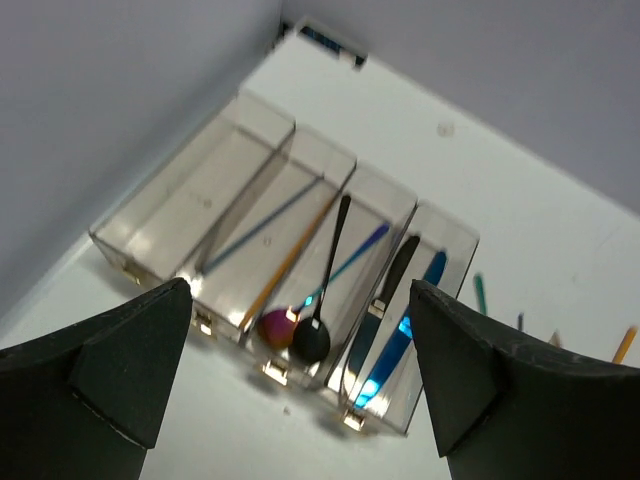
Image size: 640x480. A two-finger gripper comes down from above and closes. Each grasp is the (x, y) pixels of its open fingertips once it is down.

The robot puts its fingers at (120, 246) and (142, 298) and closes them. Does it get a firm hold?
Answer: No

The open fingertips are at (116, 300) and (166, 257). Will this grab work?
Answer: Yes

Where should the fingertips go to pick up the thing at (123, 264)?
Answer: [[113, 280], [137, 255]]

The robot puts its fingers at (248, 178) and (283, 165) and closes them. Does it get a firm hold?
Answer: No

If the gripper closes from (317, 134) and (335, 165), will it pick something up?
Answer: No

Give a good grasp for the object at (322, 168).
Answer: [[265, 153], [278, 182]]

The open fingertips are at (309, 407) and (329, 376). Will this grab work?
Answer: Yes

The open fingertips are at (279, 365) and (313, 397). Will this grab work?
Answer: No

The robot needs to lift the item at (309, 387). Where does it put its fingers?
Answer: [[292, 398], [308, 366]]

